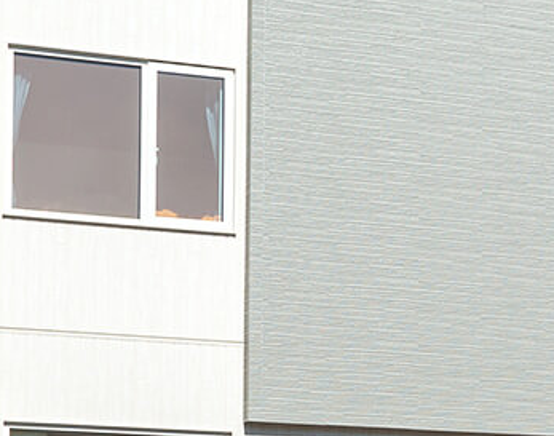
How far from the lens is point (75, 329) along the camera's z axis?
11.1m

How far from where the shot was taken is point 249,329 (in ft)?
37.2

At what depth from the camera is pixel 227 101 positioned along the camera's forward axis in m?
11.6

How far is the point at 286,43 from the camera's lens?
11.7m

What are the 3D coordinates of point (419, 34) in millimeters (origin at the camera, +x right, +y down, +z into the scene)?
(1015, -1311, 11962)

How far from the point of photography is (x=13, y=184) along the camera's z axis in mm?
11257

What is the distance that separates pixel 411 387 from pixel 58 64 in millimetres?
3237

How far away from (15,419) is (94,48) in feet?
8.25

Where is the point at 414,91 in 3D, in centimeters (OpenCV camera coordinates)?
(97, -90, 1189)

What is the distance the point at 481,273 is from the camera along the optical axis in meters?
11.8

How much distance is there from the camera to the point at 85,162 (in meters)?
11.4

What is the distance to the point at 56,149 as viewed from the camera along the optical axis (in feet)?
37.0

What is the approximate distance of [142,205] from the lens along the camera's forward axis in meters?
11.3

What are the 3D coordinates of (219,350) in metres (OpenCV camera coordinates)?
(-0.39, 0.89, 11.31)

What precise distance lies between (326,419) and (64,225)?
7.12 feet
